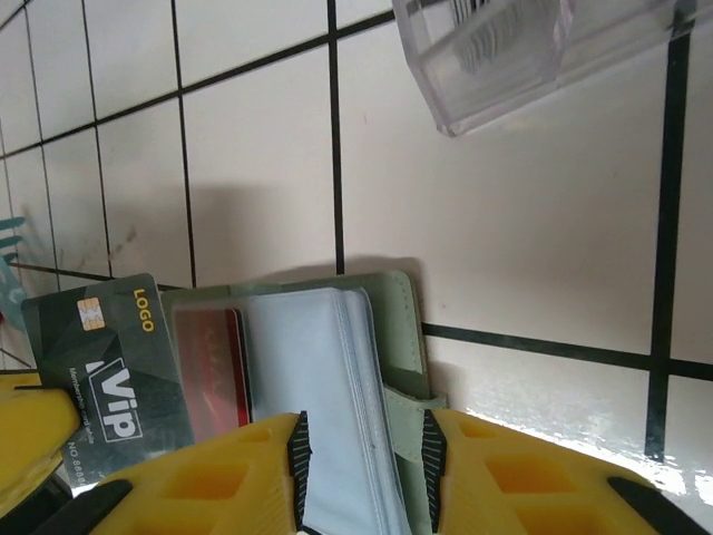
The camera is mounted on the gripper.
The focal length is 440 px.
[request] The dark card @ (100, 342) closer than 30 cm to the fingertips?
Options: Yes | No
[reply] Yes
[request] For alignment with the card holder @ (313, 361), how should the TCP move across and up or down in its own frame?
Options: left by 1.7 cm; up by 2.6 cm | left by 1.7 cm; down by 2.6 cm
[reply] left by 1.7 cm; down by 2.6 cm
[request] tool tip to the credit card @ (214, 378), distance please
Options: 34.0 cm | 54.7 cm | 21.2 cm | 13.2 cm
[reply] 13.2 cm
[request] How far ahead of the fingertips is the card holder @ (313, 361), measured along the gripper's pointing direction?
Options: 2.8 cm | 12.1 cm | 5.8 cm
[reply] 5.8 cm
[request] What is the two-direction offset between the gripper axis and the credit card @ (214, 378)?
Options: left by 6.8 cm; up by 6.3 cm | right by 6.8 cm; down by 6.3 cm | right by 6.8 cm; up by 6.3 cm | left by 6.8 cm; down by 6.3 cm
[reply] left by 6.8 cm; down by 6.3 cm
